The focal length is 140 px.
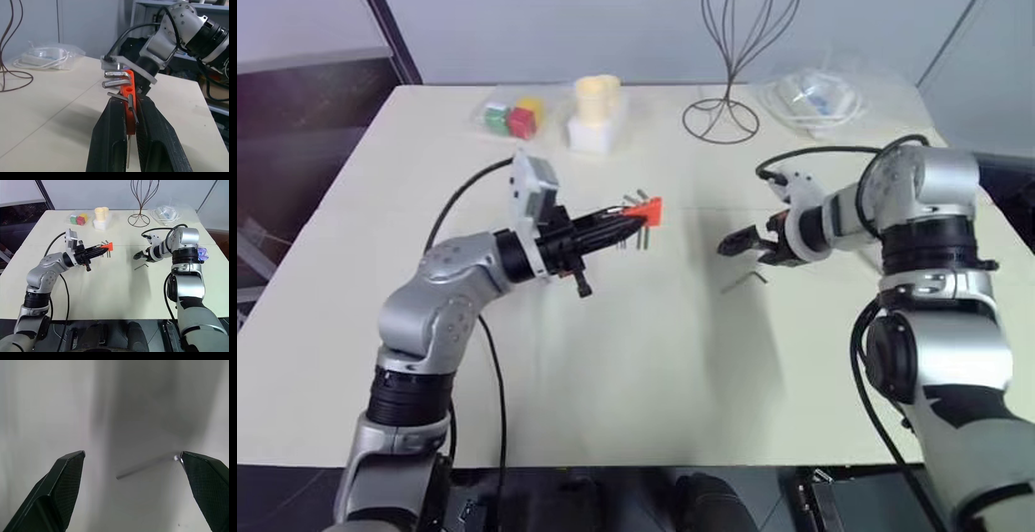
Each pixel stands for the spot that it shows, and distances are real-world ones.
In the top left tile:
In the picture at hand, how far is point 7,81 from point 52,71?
0.495 ft

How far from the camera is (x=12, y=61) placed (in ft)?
1.851

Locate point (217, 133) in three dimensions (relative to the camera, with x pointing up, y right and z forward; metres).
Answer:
(-0.113, 0.254, 0.344)

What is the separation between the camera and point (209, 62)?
24.0 cm

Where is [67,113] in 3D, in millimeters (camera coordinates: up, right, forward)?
(-62, -112, 338)

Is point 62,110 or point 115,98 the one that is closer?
point 115,98

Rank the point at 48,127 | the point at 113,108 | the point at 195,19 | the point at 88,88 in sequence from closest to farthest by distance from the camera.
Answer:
the point at 113,108
the point at 195,19
the point at 48,127
the point at 88,88

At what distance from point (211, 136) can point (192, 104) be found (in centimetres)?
14.8

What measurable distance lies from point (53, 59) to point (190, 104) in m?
0.530

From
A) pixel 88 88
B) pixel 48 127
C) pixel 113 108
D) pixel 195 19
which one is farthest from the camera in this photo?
pixel 88 88

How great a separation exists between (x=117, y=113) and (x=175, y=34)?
0.722 feet

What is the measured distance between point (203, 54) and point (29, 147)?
13.34 inches

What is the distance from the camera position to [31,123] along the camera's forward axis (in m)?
0.296

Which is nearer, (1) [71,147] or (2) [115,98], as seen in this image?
(2) [115,98]

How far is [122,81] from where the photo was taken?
8.9cm

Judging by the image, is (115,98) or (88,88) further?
(88,88)

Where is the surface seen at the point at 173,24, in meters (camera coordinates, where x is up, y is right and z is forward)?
(0.104, 0.096, 0.229)

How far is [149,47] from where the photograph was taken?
9.84 inches

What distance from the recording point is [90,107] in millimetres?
372

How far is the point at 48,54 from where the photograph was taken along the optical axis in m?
0.582

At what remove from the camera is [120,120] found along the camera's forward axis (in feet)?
0.215

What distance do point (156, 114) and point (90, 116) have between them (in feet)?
0.929

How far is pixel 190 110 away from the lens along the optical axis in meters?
0.425
